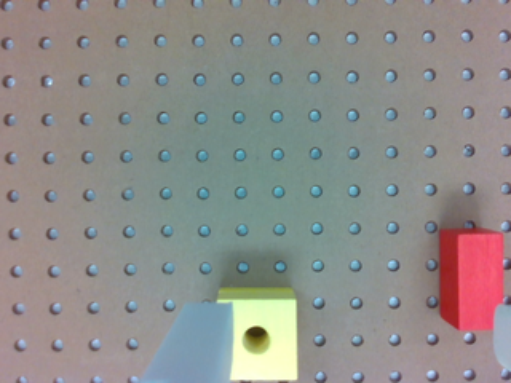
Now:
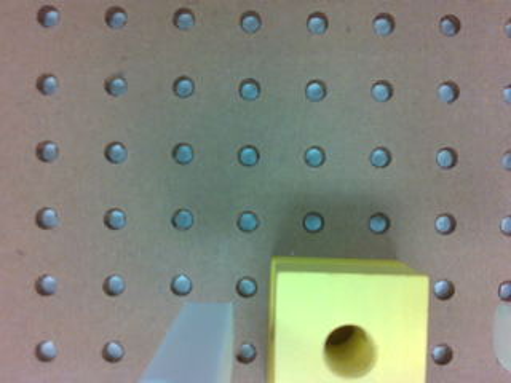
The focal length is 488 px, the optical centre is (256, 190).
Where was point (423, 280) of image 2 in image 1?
[293, 301]
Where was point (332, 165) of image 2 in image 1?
[252, 234]
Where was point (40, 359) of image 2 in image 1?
[91, 349]
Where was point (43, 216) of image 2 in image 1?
[90, 268]
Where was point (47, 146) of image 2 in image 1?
[90, 229]
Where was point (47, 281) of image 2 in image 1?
[93, 305]
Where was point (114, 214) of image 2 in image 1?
[129, 266]
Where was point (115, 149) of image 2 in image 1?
[129, 229]
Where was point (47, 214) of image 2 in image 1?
[92, 267]
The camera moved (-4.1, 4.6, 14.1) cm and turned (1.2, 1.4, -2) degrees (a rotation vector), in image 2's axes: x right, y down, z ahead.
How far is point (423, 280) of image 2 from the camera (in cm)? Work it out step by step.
In image 1: (293, 301)
Lens distortion: small
Without the rotation = (293, 301) rotated by (-1.2, -1.4, 2) degrees = (277, 313)
Disparity in x = 277 - 423 = -146 px
Pixels from centre = 277 - 256 = 21 px
Depth = (focal length × move right - pixels from centre × move ahead) / disparity = (488 × (-4.1) - 21 × 14.1) / (-146) = (-2000.8 - 296.1) / (-146) = -2296.9 / (-146) = 15.7 cm
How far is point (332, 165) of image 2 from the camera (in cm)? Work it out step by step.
In image 1: (252, 234)
Lens distortion: small
Without the rotation = (252, 234) rotated by (-1.2, -1.4, 2) degrees = (238, 244)
Disparity in x = 238 - 332 = -94 px
Pixels from centre = 238 - 256 = -18 px
Depth = (focal length × move right - pixels from centre × move ahead) / disparity = (488 × (-4.1) - (-18) × 14.1) / (-94) = (-2000.8 - (-253.8)) / (-94) = -1747 / (-94) = 18.6 cm
